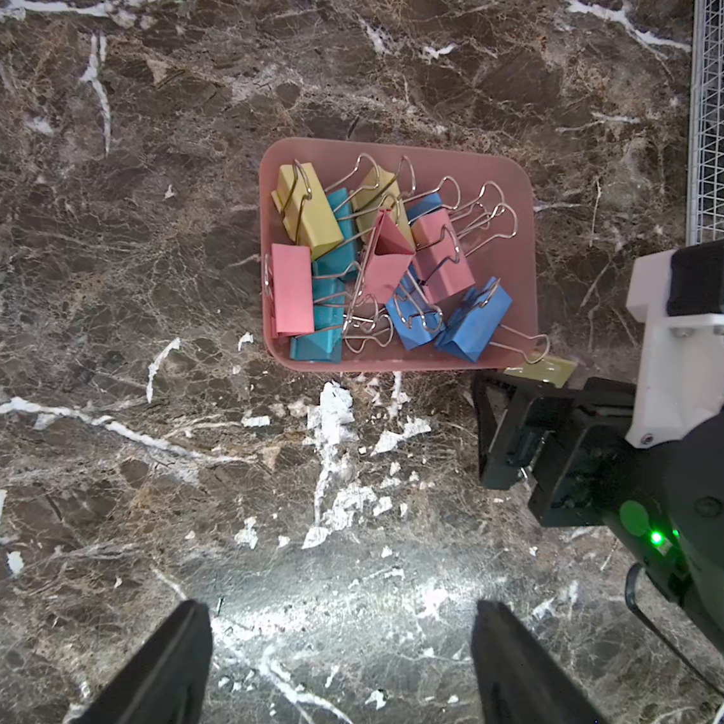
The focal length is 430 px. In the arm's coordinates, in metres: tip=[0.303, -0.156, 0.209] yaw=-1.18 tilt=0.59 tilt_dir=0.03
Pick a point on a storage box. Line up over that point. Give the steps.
Storage box: at (526, 218)
Where the gripper would land: (274, 486)
Error right in the picture ≈ 0.189 m
Error up in the picture ≈ 0.186 m
Picture right, in the arm's axes = (cos(yaw), sin(yaw)) = (cos(-1.18), sin(-1.18)) = (0.381, -0.925)
Picture up, in the arm's axes = (-sin(yaw), cos(yaw)) = (0.925, 0.381)
Move = error right * picture right + error up * picture up = 0.189 * (0.381, -0.925) + 0.186 * (0.925, 0.381) = (0.244, -0.104) m
Goal = tip + move = (0.303, -0.156) + (0.244, -0.104) = (0.547, -0.260) m
Length of the move = sqrt(0.244^2 + (-0.104)^2) = 0.265 m
Lined up before the move (within 0.02 m)? 0.265 >= 0.02, so no
